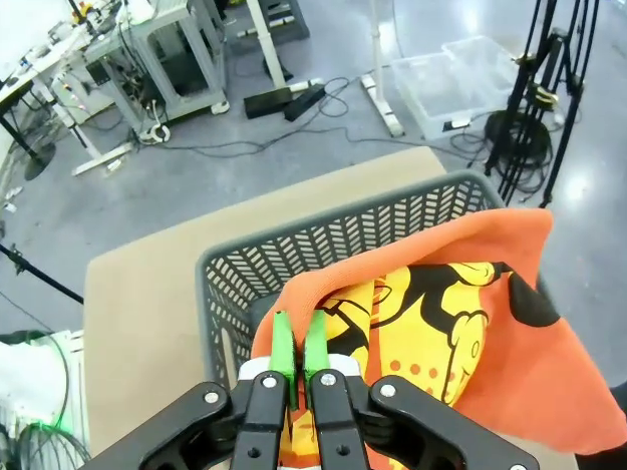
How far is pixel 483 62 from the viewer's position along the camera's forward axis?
1868mm

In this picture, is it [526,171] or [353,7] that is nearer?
[526,171]

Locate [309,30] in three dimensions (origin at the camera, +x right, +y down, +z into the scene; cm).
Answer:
(-3.1, -153.4, 244.3)

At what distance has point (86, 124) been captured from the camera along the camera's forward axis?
2414 millimetres

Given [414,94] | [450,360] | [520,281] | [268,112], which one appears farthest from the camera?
[268,112]

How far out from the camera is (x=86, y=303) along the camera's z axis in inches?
19.90

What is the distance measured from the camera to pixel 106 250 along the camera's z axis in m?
1.70

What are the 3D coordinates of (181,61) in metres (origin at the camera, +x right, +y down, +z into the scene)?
(-0.832, -1.095, 2.018)

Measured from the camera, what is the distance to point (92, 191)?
1.96 m

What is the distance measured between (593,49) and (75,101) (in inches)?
159.40

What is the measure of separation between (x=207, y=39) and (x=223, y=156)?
90.4 centimetres

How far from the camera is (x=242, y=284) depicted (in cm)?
41.1

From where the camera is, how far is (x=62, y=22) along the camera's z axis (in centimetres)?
152.6

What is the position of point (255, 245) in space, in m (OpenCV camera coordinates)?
(-0.057, 0.010, 0.357)

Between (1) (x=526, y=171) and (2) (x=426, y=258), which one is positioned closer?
(2) (x=426, y=258)

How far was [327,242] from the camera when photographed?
15.03 inches

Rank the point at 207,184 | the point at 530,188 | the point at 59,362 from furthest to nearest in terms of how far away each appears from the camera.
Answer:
the point at 207,184 → the point at 530,188 → the point at 59,362

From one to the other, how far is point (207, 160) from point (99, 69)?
0.82 meters

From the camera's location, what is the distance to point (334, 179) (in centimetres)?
53.1

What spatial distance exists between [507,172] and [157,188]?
65.95 inches

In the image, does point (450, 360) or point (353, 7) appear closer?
point (450, 360)

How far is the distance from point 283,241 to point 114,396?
332 millimetres

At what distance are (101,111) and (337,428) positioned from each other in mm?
3099
